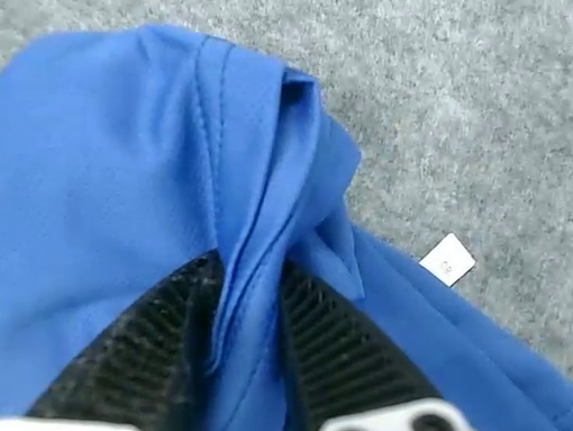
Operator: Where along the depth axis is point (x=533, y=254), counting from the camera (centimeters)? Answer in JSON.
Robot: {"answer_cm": 18.5}
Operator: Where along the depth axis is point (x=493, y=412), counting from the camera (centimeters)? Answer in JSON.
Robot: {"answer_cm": 15.7}
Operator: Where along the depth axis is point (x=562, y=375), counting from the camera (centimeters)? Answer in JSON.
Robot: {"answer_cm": 16.9}
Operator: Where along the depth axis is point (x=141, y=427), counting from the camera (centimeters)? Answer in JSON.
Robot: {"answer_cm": 8.0}
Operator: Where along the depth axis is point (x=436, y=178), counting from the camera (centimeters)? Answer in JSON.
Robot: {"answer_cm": 17.9}
